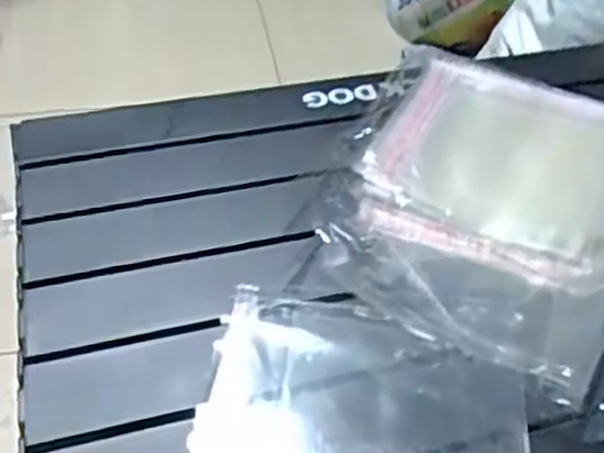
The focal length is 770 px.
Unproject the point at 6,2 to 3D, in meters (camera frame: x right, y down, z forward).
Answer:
(-0.603, -0.457, 1.608)

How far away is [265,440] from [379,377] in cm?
7.4

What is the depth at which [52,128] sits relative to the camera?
59.1 centimetres

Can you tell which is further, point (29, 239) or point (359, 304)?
point (29, 239)

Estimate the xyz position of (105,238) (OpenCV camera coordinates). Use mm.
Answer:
(-132, 8, 523)

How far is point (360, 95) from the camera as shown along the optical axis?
2.061 feet

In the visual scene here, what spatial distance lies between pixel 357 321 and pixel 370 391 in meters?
0.051

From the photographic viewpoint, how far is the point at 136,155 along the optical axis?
0.573 metres

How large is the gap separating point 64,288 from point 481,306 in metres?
0.261

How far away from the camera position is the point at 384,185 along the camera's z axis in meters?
0.532

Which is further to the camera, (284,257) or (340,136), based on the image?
(340,136)

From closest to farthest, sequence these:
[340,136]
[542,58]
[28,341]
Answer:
1. [28,341]
2. [340,136]
3. [542,58]

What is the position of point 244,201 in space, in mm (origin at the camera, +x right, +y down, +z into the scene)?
(-40, -17, 545)

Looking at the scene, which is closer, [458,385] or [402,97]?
[458,385]

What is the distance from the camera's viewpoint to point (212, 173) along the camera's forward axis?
55.9 cm

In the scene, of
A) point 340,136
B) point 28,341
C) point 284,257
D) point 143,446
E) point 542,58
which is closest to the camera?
point 143,446

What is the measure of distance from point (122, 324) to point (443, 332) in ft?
0.634

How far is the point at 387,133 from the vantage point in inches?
22.18

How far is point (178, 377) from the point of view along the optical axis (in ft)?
1.434

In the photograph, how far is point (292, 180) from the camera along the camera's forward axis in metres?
0.557

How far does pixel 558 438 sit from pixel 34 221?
1.188 feet

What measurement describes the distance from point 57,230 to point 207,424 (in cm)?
18.8

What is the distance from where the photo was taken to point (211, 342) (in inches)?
17.96
